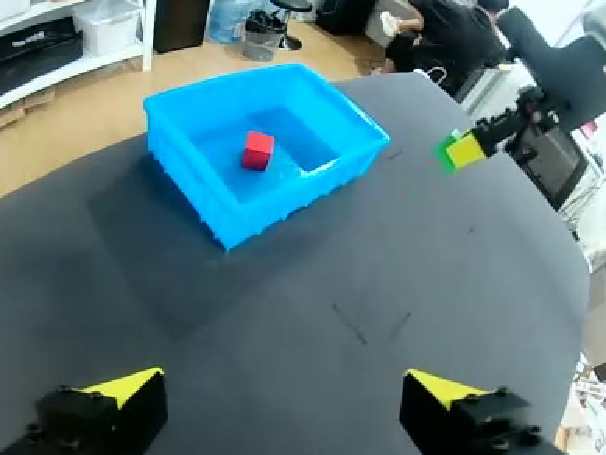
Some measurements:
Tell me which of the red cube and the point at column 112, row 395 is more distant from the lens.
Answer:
the red cube
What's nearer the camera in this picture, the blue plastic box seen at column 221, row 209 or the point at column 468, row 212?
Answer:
the blue plastic box seen at column 221, row 209
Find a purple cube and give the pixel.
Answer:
not in view
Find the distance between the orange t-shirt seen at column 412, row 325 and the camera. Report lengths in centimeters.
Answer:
not visible
